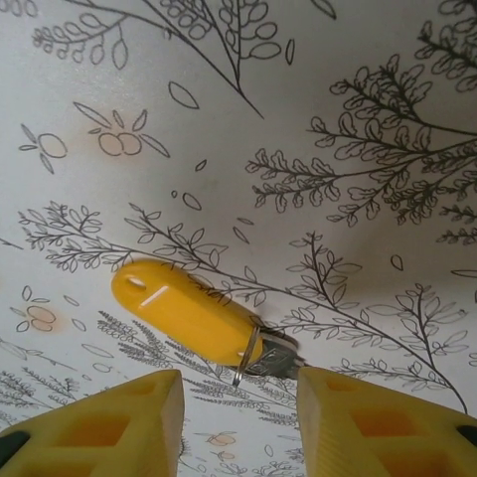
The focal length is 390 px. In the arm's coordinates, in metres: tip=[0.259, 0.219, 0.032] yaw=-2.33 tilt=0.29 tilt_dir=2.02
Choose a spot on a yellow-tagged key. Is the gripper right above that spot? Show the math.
Yellow-tagged key: at (158, 293)
Where the gripper would land: (246, 319)
Gap right in the image: about -0.024 m
Gap up in the image: about 0.009 m
Image right, in the arm's axes = (cos(yaw), sin(yaw)) = (cos(-2.33), sin(-2.33)) = (-0.688, -0.725)
Image up, in the arm's axes = (-sin(yaw), cos(yaw)) = (0.725, -0.688)
Move = gap right * image right + gap up * image up = -0.024 * (-0.688, -0.725) + 0.009 * (0.725, -0.688) = (0.023, 0.011) m
Target = tip + move = (0.259, 0.219) + (0.023, 0.011) = (0.282, 0.230) m
Length of the move = sqrt(0.023^2 + 0.011^2) = 0.025 m
Lined up (within 0.02 m)? 0.025 >= 0.02, so no
